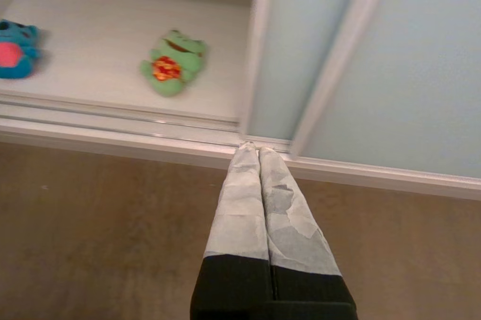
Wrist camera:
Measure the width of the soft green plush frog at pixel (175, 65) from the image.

I'd estimate 0.162 meters.

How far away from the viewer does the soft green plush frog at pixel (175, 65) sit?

0.761 meters, roughly.

